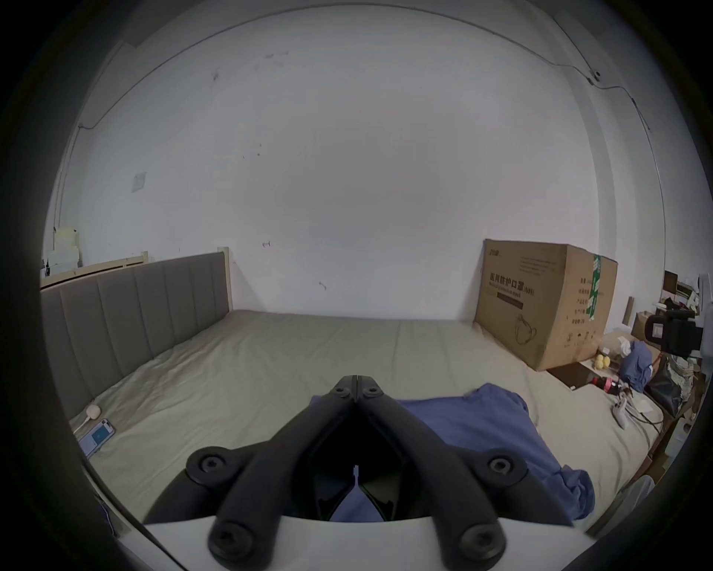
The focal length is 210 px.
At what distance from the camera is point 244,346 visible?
2.484 ft

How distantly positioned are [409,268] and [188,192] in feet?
5.016

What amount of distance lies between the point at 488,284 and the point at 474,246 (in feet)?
0.774

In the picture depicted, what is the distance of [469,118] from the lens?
910mm

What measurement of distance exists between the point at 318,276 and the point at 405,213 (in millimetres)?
586

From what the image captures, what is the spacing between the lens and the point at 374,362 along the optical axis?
2.365 feet

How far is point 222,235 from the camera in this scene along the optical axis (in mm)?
1104

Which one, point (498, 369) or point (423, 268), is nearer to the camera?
point (498, 369)

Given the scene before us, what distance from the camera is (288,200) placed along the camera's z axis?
1069 millimetres

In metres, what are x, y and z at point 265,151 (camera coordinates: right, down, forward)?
(-0.540, -0.796, 1.001)

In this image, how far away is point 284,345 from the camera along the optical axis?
80.1cm

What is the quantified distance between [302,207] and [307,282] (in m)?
0.417

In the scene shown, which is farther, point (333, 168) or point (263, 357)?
point (333, 168)

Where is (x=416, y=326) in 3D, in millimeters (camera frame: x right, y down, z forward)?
(311, 211, 1062)

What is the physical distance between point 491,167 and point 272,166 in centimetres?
131.0

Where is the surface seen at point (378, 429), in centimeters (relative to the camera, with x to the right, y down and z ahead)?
(0.8, 5.6, 7.0)

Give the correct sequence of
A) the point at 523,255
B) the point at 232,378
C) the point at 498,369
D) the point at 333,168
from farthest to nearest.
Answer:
the point at 333,168
the point at 523,255
the point at 498,369
the point at 232,378

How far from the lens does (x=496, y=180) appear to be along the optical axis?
3.260 feet

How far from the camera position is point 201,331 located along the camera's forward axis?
85.9cm

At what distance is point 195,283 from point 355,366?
83.0 cm

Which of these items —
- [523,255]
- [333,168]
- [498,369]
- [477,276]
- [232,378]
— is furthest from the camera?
[477,276]

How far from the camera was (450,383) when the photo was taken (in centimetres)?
58.4

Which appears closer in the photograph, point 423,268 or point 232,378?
point 232,378
